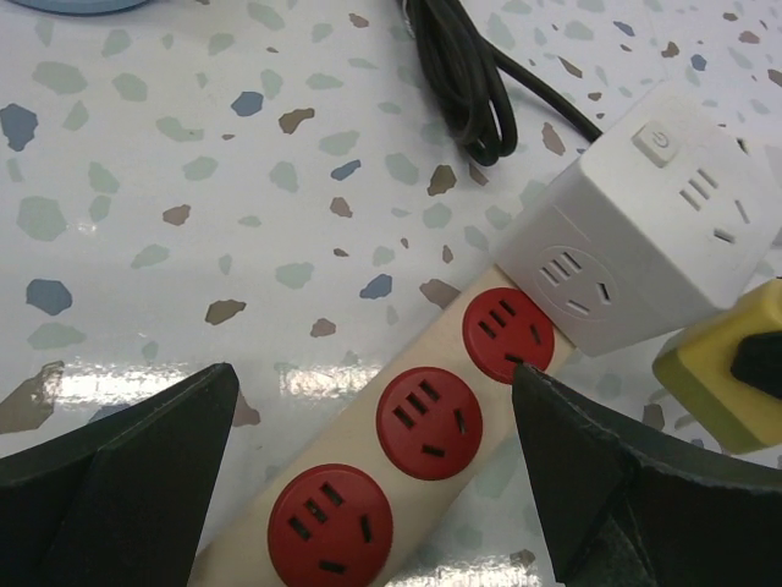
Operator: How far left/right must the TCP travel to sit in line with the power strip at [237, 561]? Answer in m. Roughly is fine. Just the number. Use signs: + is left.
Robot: 0.04
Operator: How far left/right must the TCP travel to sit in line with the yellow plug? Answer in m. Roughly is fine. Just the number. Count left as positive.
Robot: -0.12
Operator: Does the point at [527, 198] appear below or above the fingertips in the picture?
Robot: above
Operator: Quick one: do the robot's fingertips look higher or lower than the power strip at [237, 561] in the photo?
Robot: higher
